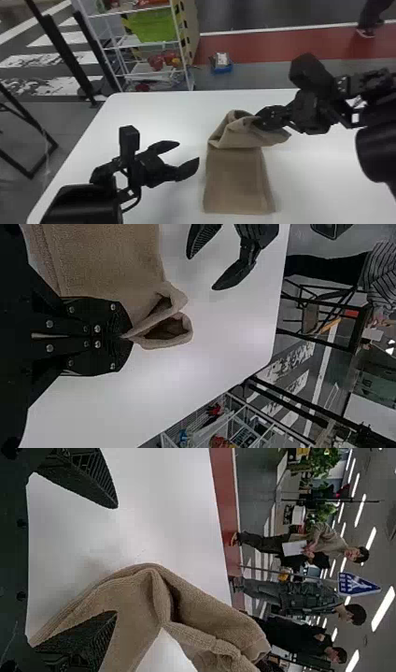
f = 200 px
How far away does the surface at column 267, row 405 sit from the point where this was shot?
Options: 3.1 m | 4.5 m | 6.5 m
3.1 m

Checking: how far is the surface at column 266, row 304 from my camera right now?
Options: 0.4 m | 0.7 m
0.7 m

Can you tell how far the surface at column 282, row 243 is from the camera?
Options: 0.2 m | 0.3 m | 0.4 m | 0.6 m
0.6 m

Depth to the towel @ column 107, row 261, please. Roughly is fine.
0.3 m

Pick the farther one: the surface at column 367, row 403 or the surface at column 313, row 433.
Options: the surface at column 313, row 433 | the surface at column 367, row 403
the surface at column 367, row 403

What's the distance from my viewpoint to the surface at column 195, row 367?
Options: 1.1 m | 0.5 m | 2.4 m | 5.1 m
0.5 m

